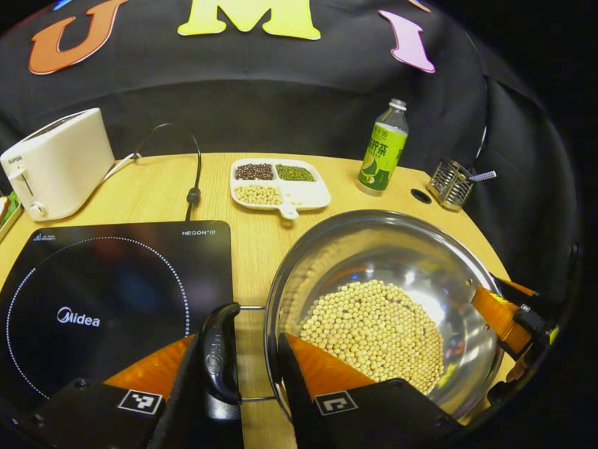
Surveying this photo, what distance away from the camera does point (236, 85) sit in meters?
0.45

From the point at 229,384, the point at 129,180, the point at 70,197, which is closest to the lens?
the point at 229,384

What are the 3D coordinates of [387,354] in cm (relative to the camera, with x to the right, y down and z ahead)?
(8.9, 12.8, 17.0)

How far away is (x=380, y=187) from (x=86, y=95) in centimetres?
70.2

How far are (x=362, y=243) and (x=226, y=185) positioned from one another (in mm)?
230

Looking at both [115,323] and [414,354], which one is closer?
[115,323]

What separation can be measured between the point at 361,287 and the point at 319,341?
7.8 centimetres

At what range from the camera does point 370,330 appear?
0.617ft

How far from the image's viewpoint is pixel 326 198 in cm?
33.9

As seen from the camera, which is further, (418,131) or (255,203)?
(418,131)

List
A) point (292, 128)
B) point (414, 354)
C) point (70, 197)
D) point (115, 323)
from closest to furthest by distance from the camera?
point (115, 323)
point (414, 354)
point (70, 197)
point (292, 128)

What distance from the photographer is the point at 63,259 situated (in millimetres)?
133

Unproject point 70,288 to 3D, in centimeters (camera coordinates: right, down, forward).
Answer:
(-18.8, 5.8, 11.6)

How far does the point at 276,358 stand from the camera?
11.4 cm

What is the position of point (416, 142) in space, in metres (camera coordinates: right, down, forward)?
(0.383, -0.293, 0.624)

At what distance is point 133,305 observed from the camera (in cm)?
13.1

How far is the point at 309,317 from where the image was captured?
185 millimetres

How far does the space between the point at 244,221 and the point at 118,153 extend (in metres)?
0.47

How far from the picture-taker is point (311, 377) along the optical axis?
0.09 metres

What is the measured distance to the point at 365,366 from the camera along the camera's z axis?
15.8cm

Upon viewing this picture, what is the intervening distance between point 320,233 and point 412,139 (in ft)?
2.07

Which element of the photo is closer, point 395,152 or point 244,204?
point 244,204

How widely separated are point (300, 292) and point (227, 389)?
10.9 cm
